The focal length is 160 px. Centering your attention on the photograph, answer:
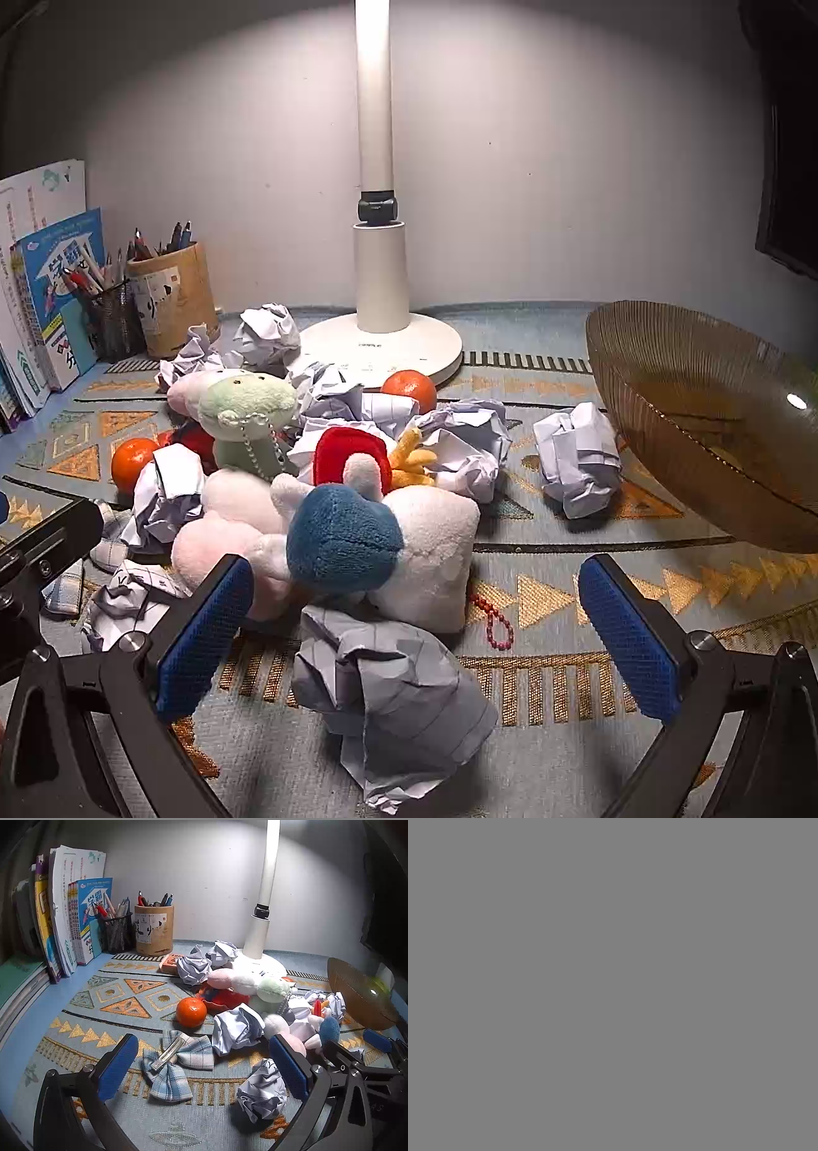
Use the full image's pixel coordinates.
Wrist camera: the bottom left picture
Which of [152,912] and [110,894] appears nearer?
[152,912]

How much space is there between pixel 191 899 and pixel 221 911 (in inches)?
3.36

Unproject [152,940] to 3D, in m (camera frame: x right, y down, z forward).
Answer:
(-0.113, -0.111, 0.329)

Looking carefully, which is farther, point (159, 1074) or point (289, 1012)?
point (289, 1012)

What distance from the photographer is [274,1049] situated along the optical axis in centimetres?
9.6

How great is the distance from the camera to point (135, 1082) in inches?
5.05

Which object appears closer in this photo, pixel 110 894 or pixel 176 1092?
pixel 176 1092

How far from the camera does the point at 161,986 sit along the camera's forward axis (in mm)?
264

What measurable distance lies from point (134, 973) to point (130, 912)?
7.83 inches

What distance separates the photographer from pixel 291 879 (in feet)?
0.972

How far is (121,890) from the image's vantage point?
330mm

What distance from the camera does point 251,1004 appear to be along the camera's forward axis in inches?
7.49

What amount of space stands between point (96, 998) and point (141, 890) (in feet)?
1.005

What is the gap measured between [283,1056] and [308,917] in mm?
460

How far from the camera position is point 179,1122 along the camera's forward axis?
10.2 centimetres

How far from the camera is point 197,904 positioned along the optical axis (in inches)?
14.31

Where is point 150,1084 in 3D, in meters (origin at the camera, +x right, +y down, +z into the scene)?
(-0.052, 0.095, 0.130)

